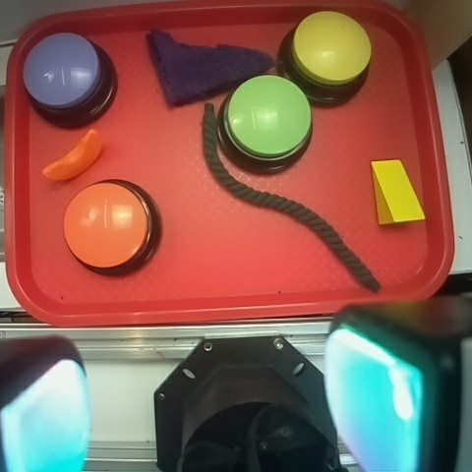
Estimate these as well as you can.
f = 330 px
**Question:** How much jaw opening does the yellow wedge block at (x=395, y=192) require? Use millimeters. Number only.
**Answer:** 36

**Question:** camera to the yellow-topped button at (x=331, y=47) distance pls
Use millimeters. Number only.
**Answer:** 276

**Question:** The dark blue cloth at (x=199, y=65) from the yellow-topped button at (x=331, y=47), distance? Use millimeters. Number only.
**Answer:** 122

